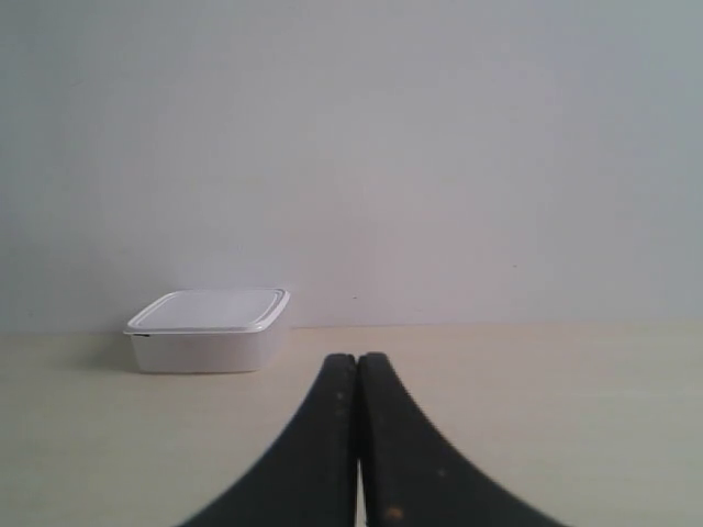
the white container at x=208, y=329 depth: 59.4 centimetres
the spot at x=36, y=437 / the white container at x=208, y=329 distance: 18.3 centimetres
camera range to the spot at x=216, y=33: 61.4 centimetres
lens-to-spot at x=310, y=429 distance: 8.5 centimetres
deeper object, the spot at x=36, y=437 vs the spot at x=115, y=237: The spot at x=115, y=237
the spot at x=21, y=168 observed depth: 68.7 centimetres
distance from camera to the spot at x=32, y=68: 64.3 centimetres
